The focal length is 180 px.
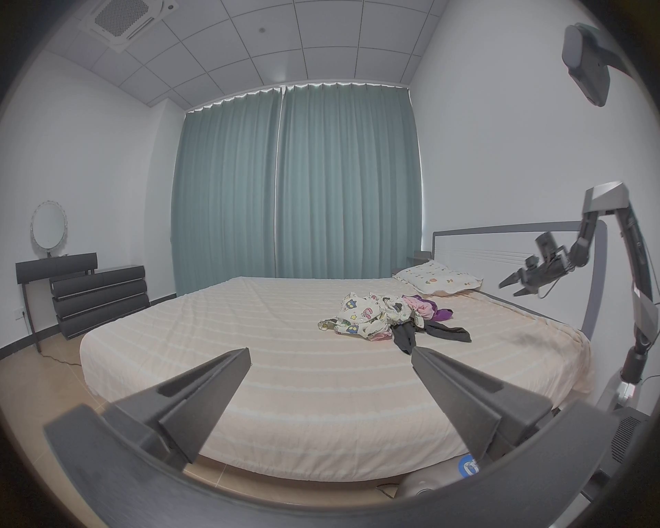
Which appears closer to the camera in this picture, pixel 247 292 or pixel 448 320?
pixel 448 320

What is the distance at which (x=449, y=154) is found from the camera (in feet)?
4.037

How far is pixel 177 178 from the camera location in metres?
1.924

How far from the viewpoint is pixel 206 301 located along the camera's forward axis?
3.000 ft

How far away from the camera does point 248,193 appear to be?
6.348 ft

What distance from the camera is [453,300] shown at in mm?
917

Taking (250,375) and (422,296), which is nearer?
(250,375)

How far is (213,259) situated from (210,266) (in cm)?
11.5

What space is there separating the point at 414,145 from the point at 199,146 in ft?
9.400

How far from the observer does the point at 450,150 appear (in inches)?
47.49

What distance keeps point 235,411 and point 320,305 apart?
2.264 feet

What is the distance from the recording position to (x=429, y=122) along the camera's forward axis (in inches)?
56.31

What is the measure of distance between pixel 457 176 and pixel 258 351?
1756 millimetres

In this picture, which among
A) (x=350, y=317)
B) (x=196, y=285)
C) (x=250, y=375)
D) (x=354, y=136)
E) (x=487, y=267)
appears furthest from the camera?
(x=196, y=285)

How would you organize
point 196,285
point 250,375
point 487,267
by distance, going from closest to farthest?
1. point 250,375
2. point 487,267
3. point 196,285

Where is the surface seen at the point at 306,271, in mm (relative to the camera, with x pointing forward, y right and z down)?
(2023, -257, 92)

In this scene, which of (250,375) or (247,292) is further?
(247,292)

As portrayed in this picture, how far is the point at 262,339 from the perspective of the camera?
573mm

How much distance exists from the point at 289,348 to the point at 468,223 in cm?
142.2

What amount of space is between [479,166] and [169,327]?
1.986 meters

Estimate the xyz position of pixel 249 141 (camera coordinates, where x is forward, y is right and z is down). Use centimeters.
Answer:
(185.2, -99.4, -152.8)

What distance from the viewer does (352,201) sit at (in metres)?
1.918

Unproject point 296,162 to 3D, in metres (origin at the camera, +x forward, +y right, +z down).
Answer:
(1.874, -0.372, -1.173)
